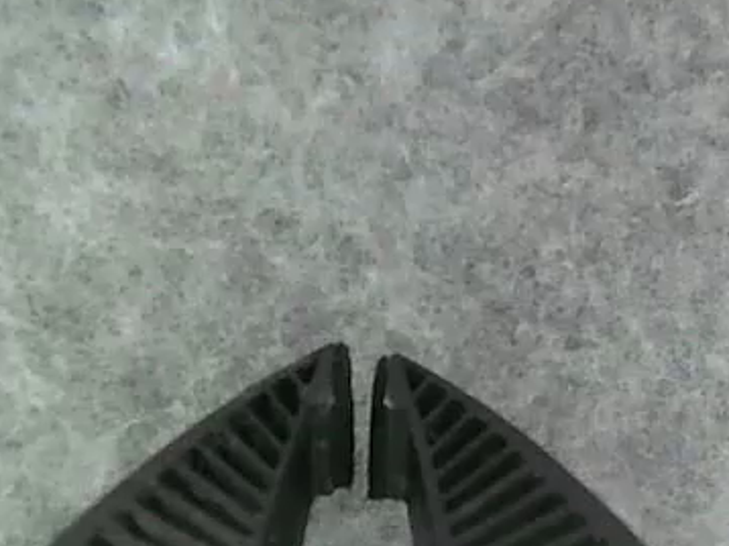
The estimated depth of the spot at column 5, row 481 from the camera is 12.9 centimetres.
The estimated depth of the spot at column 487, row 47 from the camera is 13.7 centimetres.
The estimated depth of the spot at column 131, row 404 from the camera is 13.1 centimetres.
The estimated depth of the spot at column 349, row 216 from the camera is 13.5 centimetres.
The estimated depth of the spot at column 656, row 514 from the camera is 14.4 centimetres.
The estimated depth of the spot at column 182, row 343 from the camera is 13.1 centimetres.
